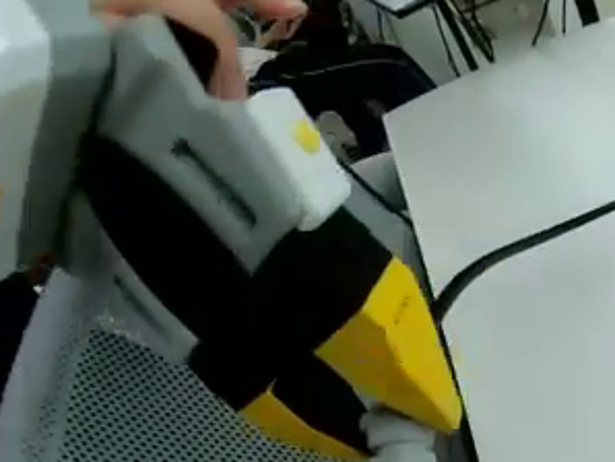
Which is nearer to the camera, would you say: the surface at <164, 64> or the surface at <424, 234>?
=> the surface at <164, 64>
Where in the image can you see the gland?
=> <403, 458>
